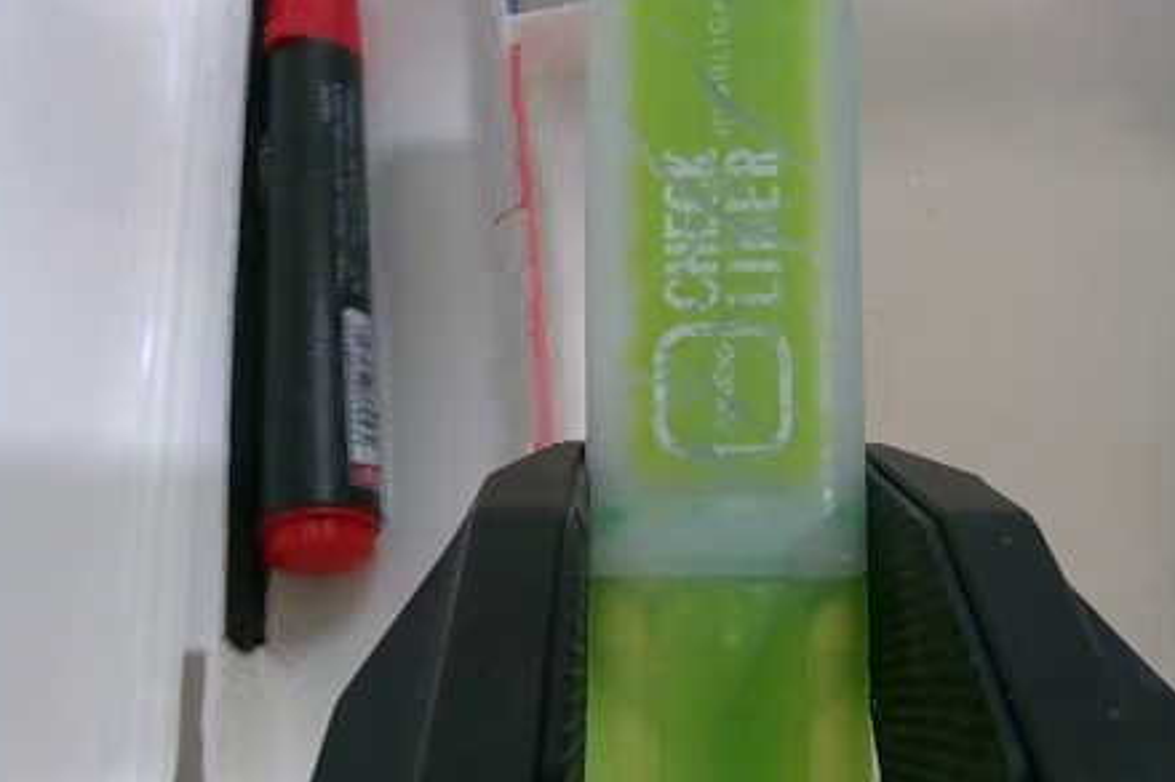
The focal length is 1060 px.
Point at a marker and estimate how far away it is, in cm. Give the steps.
Location: (319, 527)
Endpoints: (265, 252), (367, 252)
Span in the image = 367 − 265 = 102 px
Actual span ≈ 1.5 cm
Depth = focal length × actual span ÷ span in the image = 1060 × 1.5 ÷ 102 = 15.6 cm
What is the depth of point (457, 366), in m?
0.171
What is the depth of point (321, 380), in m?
0.153
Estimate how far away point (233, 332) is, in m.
0.158
